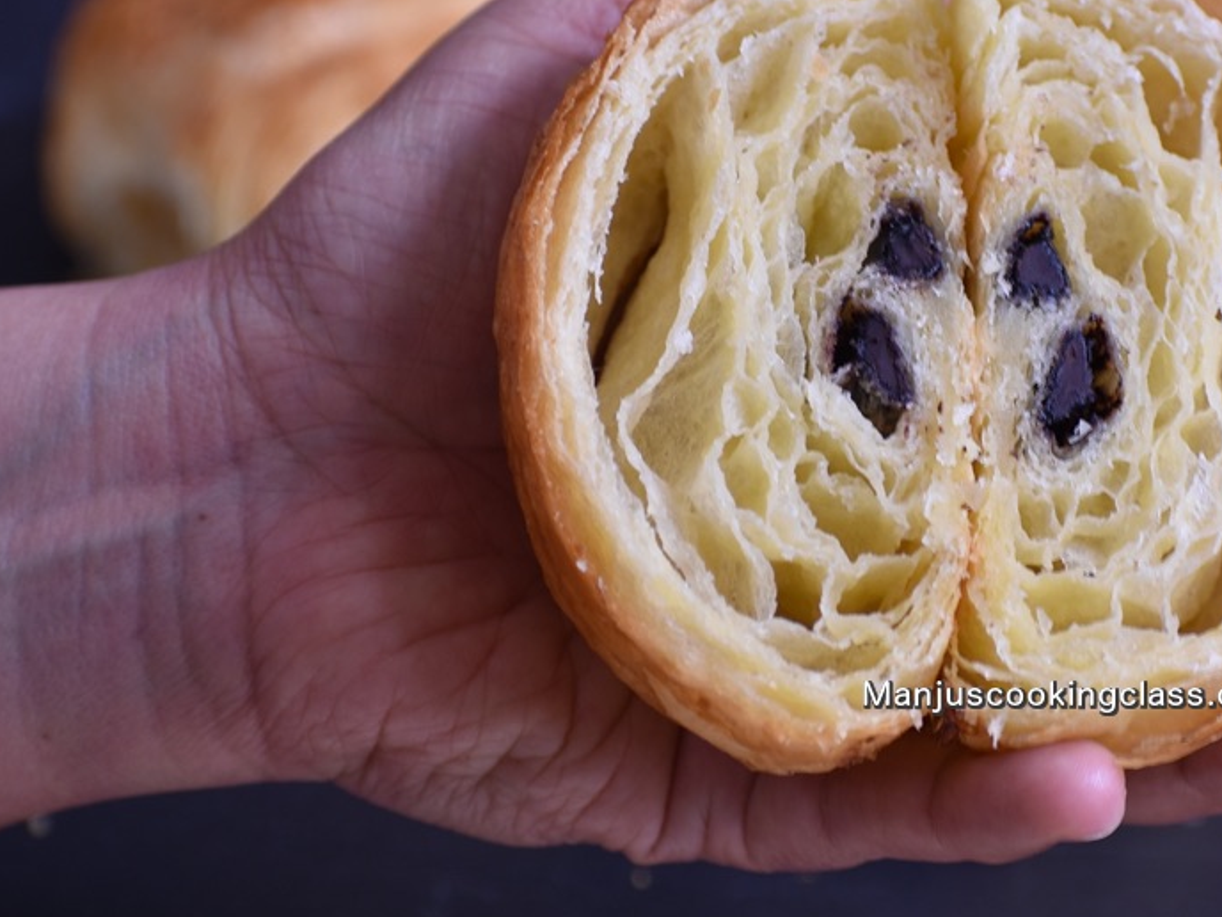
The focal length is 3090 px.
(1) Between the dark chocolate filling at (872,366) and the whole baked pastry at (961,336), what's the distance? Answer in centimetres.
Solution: Around 1.0cm.
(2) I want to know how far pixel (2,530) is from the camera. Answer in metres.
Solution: Around 0.379m.
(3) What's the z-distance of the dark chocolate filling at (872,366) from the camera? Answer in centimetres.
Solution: Around 33.3cm.
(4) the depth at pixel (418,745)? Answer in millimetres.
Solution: Around 378mm.
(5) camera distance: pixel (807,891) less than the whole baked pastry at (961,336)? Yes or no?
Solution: No.
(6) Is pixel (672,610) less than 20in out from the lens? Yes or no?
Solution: Yes.
